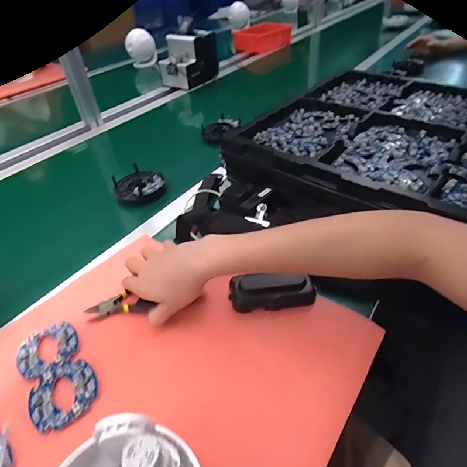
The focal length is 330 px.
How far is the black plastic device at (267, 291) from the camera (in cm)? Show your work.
Edges: (228, 296), (315, 290)
Physical span ≈ 11.1 cm
Apparent span = √((315 - 228)² + (296 - 290)²) = 87 px
Depth = focal length · physical span / apparent span = 330 · 11.1 / 87 = 42.1 cm
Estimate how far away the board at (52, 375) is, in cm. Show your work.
Edges: (33, 333), (73, 421)
Physical span ≈ 10.7 cm
Apparent span = √((73 - 33)² + (421 - 333)²) = 97 px
Depth = focal length · physical span / apparent span = 330 · 10.7 / 97 = 36.4 cm
